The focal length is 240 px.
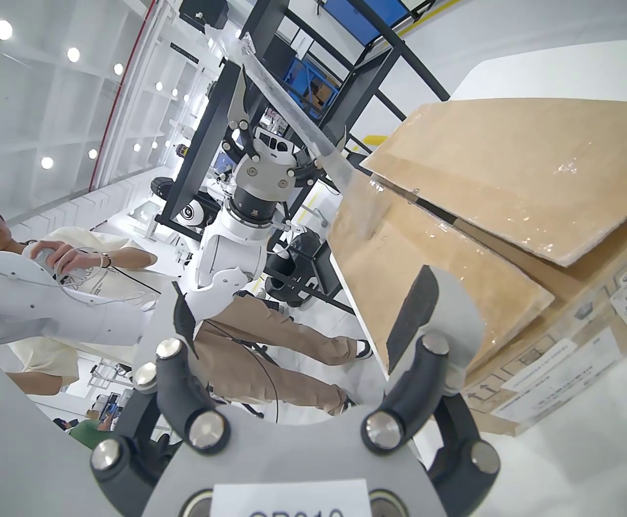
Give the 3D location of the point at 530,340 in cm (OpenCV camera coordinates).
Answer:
(12.7, 4.7, 12.4)

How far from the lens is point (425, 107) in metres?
0.306

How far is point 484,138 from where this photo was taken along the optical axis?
194 millimetres

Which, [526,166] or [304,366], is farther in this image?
[304,366]

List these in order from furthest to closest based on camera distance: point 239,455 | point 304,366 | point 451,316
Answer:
point 304,366 → point 451,316 → point 239,455

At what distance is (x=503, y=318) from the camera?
12.8 centimetres

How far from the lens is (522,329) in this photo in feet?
0.400

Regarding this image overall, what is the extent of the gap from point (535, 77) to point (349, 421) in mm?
591

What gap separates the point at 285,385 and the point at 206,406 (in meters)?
0.922

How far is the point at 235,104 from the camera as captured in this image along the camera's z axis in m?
0.237

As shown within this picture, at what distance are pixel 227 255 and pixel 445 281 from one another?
12.36 inches

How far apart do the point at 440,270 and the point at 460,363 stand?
3.3 cm

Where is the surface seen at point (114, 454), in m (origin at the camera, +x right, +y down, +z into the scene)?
(-0.049, 0.051, 0.057)

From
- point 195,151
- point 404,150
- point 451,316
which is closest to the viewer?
point 451,316

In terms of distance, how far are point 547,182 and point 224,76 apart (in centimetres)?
72.0

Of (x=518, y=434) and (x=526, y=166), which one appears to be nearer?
(x=526, y=166)

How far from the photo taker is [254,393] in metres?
0.820

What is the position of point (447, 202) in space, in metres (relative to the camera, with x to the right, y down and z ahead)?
(0.119, -0.044, 0.193)

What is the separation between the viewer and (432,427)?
0.947 feet

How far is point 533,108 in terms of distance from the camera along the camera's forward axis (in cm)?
16.8

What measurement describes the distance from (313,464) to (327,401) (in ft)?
3.630

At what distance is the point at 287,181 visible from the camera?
29.5 cm
